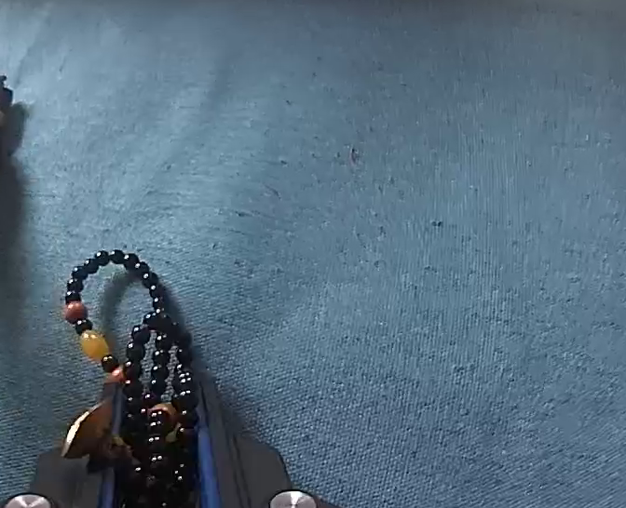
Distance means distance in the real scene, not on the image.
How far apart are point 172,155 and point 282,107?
35 mm

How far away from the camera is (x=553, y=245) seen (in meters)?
0.139

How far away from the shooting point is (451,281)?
0.136m

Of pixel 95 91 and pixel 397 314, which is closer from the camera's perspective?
pixel 397 314

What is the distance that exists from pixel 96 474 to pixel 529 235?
0.375 ft

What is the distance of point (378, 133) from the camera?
0.514 ft

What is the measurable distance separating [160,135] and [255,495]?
111 mm

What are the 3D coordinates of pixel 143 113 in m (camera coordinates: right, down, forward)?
(-0.050, -0.043, 0.165)

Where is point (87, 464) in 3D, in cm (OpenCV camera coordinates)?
(-3.6, 3.5, 8.4)

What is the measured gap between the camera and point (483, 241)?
0.140 metres

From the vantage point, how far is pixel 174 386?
0.399 ft

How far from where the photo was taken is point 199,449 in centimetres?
9.5

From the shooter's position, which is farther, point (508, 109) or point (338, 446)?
point (508, 109)

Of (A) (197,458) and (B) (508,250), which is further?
(B) (508,250)

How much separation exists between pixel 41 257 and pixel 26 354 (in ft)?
0.094

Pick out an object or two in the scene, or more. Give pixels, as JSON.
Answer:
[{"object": "bunched black bead necklace", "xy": [157, 410]}]

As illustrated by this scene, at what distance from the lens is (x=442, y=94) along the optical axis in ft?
0.531

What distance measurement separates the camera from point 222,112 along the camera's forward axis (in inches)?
6.43
